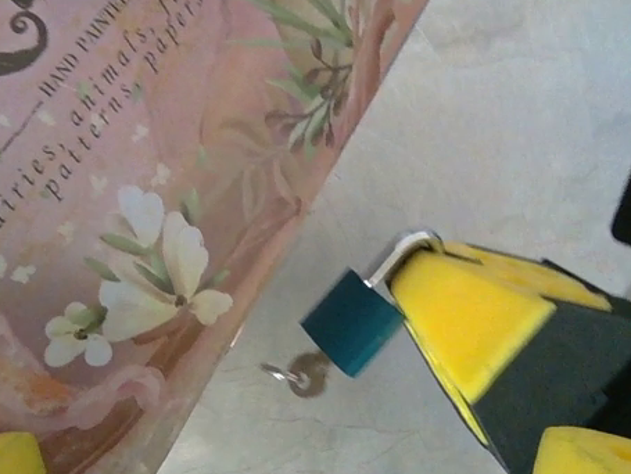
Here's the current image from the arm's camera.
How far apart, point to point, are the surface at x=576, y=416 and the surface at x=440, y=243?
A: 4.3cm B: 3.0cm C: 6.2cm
C
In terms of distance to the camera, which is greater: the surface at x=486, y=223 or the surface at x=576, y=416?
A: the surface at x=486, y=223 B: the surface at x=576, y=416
A
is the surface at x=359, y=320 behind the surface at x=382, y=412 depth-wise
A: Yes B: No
B
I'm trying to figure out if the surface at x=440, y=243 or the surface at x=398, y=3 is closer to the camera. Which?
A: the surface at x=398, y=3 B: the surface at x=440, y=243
A
